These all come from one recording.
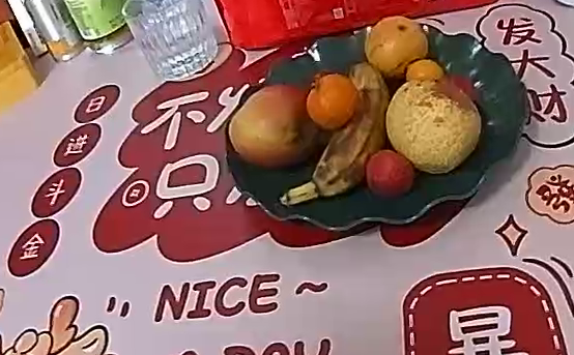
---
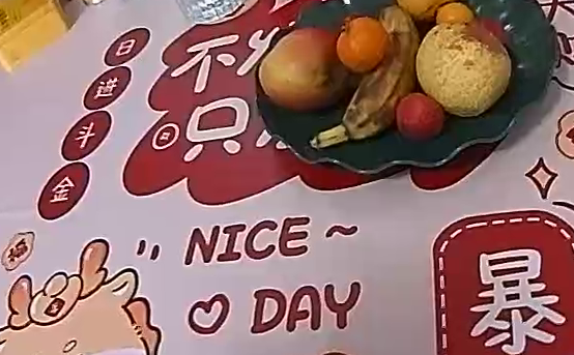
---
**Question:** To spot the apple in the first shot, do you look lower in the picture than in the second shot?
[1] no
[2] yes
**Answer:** 2

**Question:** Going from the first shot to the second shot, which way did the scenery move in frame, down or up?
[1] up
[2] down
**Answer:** 1

